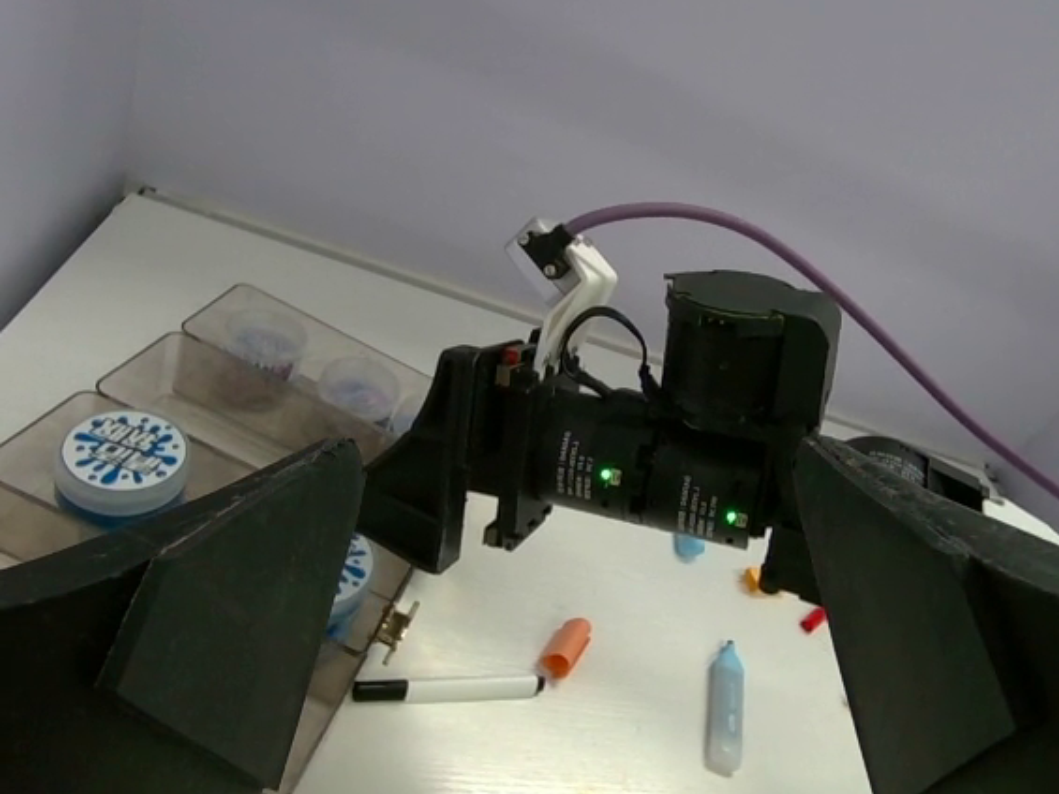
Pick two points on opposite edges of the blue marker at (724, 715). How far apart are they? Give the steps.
Real size ≈ 9.8 cm
Endpoints: (722, 774), (727, 643)
Size in the image = √((727 - 722)² + (774 - 643)²) = 131 px
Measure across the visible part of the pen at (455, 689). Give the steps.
Real size ≈ 12.1 cm
Endpoints: (353, 693), (544, 686)
Size in the image = √((544 - 353)² + (693 - 686)²) = 191 px
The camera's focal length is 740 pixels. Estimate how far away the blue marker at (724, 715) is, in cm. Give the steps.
Depth = focal length · real size / size in the image = 740 · 9.8 / 131 = 55.4 cm
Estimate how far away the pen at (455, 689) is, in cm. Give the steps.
Depth = focal length · real size / size in the image = 740 · 12.1 / 191 = 46.9 cm
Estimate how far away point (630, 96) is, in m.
0.712
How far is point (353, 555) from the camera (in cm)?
41.6
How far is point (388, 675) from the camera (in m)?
0.450
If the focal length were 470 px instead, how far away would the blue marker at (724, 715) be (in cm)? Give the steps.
Depth = focal length · real size / size in the image = 470 · 9.8 / 131 = 35.2 cm
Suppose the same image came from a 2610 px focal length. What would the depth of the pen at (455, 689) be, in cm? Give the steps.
Depth = focal length · real size / size in the image = 2610 · 12.1 / 191 = 165.3 cm
